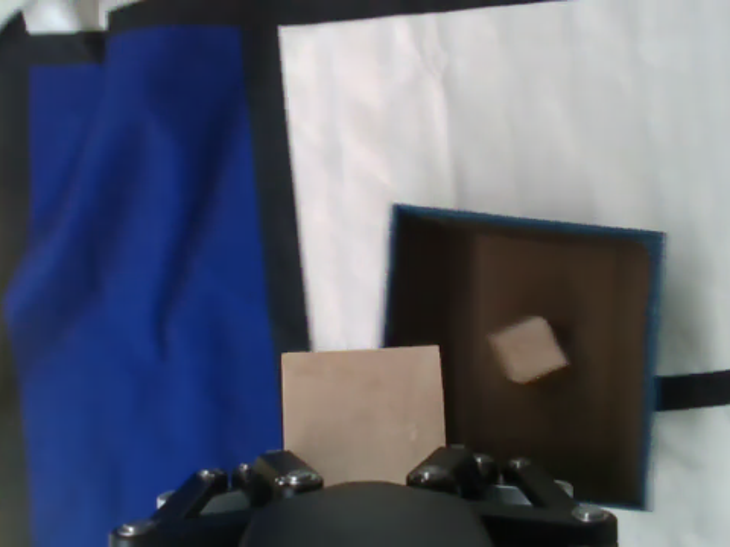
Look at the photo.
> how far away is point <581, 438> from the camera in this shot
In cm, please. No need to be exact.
The depth is 42 cm.
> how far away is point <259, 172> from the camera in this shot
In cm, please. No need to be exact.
The depth is 44 cm.
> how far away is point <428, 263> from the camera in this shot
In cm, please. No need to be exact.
The depth is 43 cm.
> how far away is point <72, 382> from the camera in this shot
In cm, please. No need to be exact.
The depth is 43 cm.
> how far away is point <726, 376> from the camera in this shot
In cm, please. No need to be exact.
The depth is 43 cm.
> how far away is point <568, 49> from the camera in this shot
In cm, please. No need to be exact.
The depth is 44 cm.
